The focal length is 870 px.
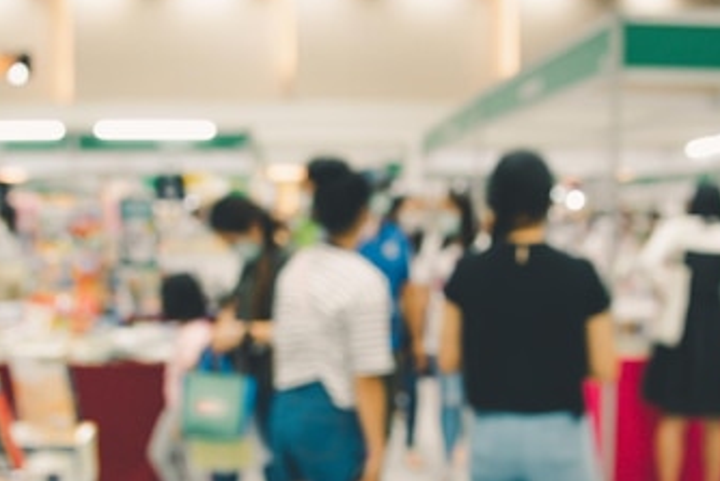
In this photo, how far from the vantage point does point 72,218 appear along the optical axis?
6127 mm

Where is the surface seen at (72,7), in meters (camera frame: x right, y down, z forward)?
(-3.99, -3.22, 12.13)

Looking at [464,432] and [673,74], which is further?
[464,432]

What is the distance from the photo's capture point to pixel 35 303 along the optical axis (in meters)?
5.34

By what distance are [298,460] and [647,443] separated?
2.59 metres

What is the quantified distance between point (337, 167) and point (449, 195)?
2394 millimetres

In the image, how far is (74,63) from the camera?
40.1 feet

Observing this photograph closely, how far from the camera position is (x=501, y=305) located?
7.12 ft

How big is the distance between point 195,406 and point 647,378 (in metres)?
2.32

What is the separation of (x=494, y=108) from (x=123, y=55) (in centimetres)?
749

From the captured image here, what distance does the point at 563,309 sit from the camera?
7.05 ft

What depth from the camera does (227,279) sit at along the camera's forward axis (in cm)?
549

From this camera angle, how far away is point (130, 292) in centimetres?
569

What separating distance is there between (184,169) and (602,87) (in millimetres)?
3509

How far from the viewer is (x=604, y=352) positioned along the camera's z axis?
220 centimetres

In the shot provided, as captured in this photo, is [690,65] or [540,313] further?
[690,65]

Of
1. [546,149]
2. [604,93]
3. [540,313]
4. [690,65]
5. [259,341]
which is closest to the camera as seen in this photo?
[540,313]

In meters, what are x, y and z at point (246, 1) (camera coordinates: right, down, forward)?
(-1.59, -3.34, 12.29)

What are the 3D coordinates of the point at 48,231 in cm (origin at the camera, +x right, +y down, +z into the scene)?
(-222, -6, 614)

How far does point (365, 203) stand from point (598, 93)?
14.2 feet

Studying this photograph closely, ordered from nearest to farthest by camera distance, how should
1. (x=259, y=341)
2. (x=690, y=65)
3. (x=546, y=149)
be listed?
(x=259, y=341), (x=690, y=65), (x=546, y=149)

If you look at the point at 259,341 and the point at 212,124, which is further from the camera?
the point at 212,124

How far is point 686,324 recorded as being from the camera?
4.08 m
